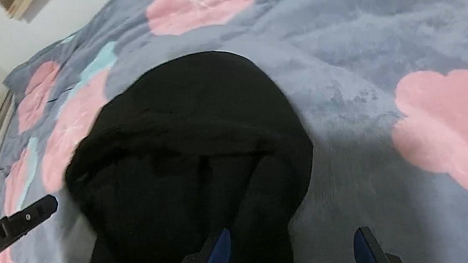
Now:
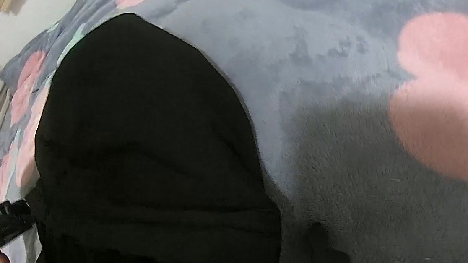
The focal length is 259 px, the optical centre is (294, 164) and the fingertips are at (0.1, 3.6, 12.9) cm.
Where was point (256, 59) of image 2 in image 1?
[307, 100]
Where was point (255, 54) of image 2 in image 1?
[306, 96]
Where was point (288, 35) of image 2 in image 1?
[328, 85]
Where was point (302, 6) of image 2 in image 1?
[331, 62]
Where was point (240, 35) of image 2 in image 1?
[293, 81]
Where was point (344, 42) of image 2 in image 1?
[363, 93]
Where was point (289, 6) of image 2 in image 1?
[323, 62]
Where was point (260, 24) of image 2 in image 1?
[306, 74]
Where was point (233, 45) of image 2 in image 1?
[289, 87]
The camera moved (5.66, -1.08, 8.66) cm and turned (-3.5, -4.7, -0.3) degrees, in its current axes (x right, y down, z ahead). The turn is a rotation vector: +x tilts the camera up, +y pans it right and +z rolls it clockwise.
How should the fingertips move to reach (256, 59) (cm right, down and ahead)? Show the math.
Same point in image 1: (307, 100)
Lens distortion: small
With the camera's turn undone = (307, 100) rotated by (3.5, 4.7, 0.3) degrees = (329, 82)
Parallax in x = 329 − 256 = 73 px
Pixels from centre = 329 − 294 = 35 px
Depth = (focal length × move right − pixels from centre × move ahead) ÷ parallax = (259 × 5.66 − 35 × 8.66) ÷ 73 = (1465.94 − 303.1) ÷ 73 = 1162.84 ÷ 73 = 15.9 cm
Right of the camera ≈ -2.5 cm
Down from the camera ≈ -6.9 cm
Offset = (right, down, depth) − fingertips = (-2.5, -6.9, 15.9) − (0.1, 3.6, 12.9) = (-2.6, -10.5, 3.0) cm
Between the fingers? no
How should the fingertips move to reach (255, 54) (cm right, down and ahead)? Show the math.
Same point in image 1: (306, 96)
Lens distortion: small
With the camera's turn undone = (306, 96) rotated by (3.5, 4.7, 0.3) degrees = (328, 78)
Parallax in x = 328 − 255 = 73 px
Pixels from centre = 328 − 294 = 34 px
Depth = (focal length × move right − pixels from centre × move ahead) ÷ parallax = (259 × 5.66 − 34 × 8.66) ÷ 73 = (1465.94 − 294.44) ÷ 73 = 1171.5 ÷ 73 = 16.0 cm
Right of the camera ≈ -2.6 cm
Down from the camera ≈ -7.3 cm
Offset = (right, down, depth) − fingertips = (-2.6, -7.3, 16.0) − (0.1, 3.6, 12.9) = (-2.7, -10.9, 3.1) cm
Between the fingers? no
